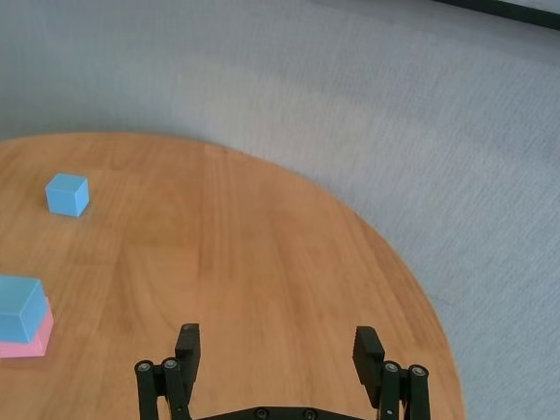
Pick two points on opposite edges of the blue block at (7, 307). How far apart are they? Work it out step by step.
Real size ≈ 4.1 cm
Opposite edges: (5, 341), (9, 276)
Apparent size = √((9 − 5)² + (341 − 276)²) = 65 px
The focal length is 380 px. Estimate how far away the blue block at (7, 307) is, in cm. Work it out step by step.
Depth = focal length × real size ÷ apparent size = 380 × 4.1 ÷ 65 = 24.0 cm
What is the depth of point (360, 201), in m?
0.532
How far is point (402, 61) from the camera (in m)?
0.424
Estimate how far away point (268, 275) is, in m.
0.373
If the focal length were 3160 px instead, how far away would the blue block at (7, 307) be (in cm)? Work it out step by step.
Depth = focal length × real size ÷ apparent size = 3160 × 4.1 ÷ 65 = 199.3 cm
